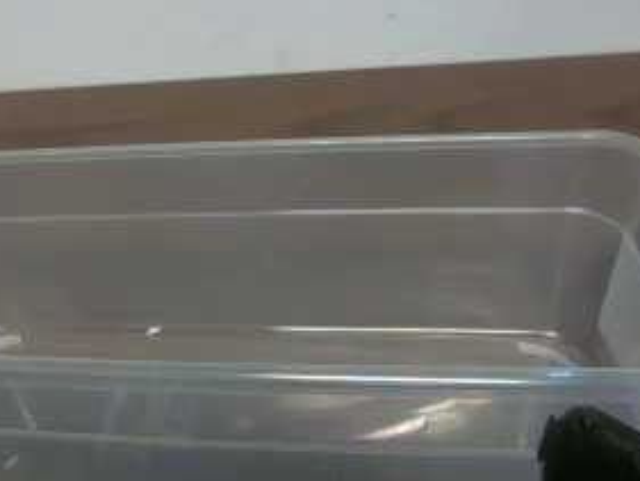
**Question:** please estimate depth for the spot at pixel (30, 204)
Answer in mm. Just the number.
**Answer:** 324

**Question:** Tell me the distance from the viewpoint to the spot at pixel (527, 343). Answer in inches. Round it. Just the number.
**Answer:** 14

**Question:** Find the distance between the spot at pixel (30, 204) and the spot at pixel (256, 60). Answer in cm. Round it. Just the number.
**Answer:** 33

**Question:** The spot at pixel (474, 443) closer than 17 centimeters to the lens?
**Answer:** No.

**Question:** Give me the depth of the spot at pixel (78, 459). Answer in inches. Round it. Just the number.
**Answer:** 9

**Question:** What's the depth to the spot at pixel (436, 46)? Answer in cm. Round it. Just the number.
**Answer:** 61

